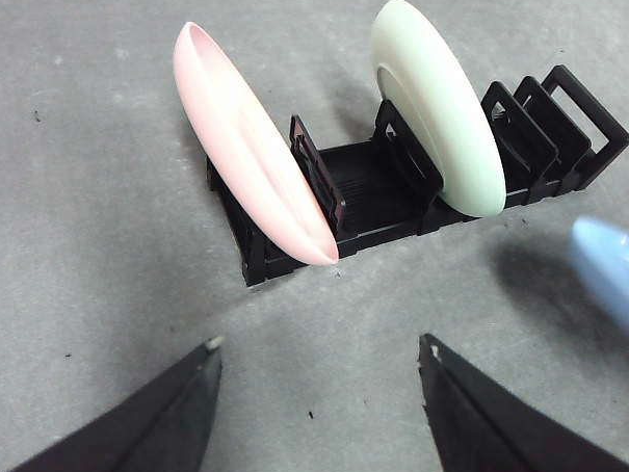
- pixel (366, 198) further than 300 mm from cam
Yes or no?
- Yes.
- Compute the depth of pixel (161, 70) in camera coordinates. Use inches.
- 20.6 in.
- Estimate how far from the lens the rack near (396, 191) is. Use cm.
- 46.8 cm.
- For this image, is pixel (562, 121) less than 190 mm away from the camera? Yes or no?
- No.
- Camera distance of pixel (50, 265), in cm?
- 38.0 cm.
